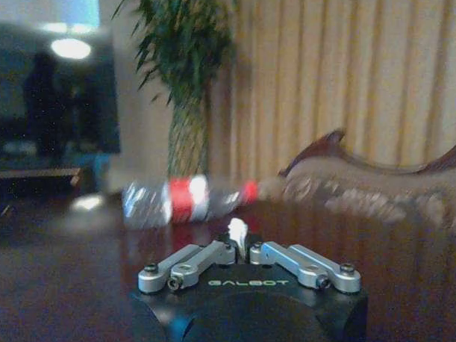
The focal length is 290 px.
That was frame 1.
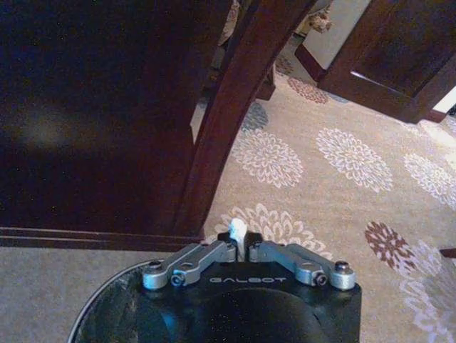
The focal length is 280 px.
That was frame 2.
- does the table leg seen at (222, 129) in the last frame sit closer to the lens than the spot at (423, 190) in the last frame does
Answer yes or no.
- yes
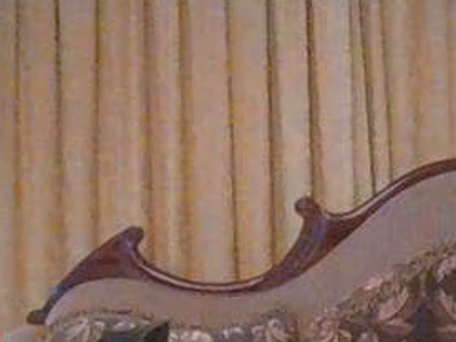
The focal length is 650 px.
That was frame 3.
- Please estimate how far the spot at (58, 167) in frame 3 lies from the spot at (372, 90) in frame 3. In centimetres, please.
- Taking depth into account, the spot at (58, 167) in frame 3 and the spot at (372, 90) in frame 3 are 131 cm apart.
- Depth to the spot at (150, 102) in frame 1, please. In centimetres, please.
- The spot at (150, 102) in frame 1 appears at a camera distance of 277 cm.
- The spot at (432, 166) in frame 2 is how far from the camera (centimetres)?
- By my estimate, the spot at (432, 166) in frame 2 is 170 cm from the camera.
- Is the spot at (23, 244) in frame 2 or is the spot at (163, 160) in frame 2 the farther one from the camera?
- Of the spot at (23, 244) in frame 2 and the spot at (163, 160) in frame 2, the camera is farther from the spot at (163, 160) in frame 2.
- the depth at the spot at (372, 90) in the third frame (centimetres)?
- The z-distance from the camera to the spot at (372, 90) in the third frame is 252 cm.
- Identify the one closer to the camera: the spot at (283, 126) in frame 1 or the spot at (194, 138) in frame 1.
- Weighing the spot at (283, 126) in frame 1 against the spot at (194, 138) in frame 1 for camera distance, the nearer is the spot at (194, 138) in frame 1.
